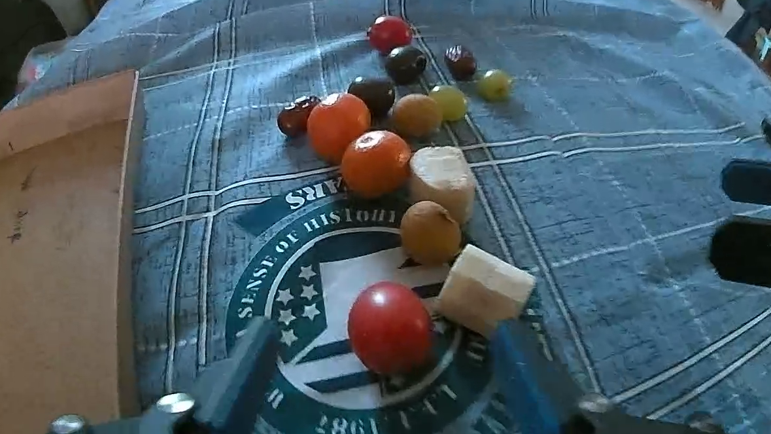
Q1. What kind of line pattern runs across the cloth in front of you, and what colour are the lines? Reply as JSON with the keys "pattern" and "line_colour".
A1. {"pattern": "checked", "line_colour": "white"}

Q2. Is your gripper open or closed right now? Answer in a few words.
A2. It is open.

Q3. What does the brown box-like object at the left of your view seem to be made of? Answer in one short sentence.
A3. It seems to be made of cardboard.

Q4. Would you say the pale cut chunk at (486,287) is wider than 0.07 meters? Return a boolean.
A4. false

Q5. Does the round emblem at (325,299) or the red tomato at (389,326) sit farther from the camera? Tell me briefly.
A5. I'd go with the round emblem.

